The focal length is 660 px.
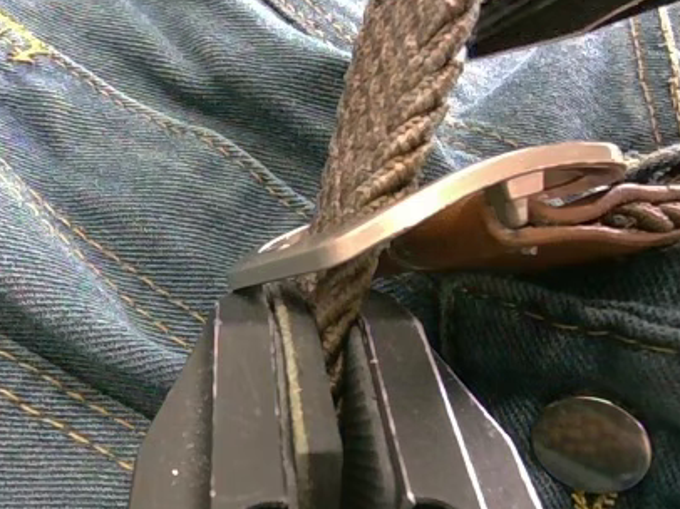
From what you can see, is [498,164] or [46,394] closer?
[498,164]

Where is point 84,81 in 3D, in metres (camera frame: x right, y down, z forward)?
(-0.056, -0.038, 0.141)

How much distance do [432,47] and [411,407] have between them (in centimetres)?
3.9

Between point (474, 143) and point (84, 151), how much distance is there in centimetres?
8.6

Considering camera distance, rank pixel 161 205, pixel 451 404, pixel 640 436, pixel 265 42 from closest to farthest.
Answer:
1. pixel 451 404
2. pixel 640 436
3. pixel 161 205
4. pixel 265 42

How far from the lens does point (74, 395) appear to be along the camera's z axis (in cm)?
10.0

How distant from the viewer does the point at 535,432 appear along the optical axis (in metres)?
0.097

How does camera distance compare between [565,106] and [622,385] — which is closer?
[622,385]

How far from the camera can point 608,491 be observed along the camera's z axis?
0.091 metres

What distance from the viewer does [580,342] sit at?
0.094m

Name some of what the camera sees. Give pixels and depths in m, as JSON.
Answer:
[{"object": "silver buckle", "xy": [431, 208], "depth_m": 0.071}]

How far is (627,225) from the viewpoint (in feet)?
0.297

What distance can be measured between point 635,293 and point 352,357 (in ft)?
0.145

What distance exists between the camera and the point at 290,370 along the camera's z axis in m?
0.067

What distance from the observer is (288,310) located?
7.5cm

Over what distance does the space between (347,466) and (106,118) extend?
9.9 centimetres

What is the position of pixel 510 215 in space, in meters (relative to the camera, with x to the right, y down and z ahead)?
(0.019, -0.005, 0.080)

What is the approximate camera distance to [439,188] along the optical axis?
71 millimetres
